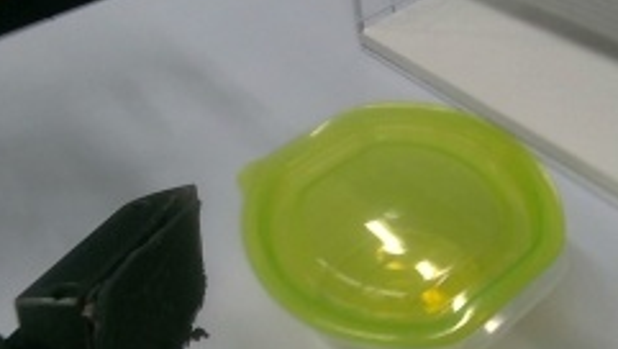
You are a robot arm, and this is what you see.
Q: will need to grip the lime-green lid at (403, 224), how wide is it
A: 10.1 cm
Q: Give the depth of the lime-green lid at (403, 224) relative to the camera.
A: 19.3 cm
